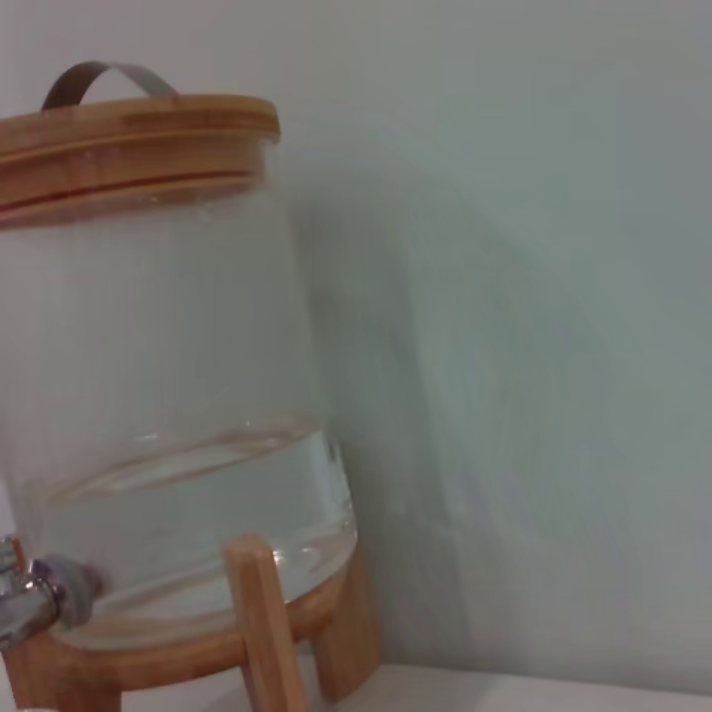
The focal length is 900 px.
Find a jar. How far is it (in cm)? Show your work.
Position in the image: (165, 401)
Edge pixels: (95, 62), (204, 634)
Size in the image = √((204 − 95)² + (634 − 62)²) = 582 px
Real size ≈ 25.7 cm
Depth = focal length × real size / size in the image = 900 × 25.7 / 582 = 39.7 cm
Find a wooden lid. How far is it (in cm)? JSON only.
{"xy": [135, 150], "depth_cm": 35.5}
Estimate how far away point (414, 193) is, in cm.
48.3
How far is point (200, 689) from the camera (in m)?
0.571
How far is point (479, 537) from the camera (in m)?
0.515
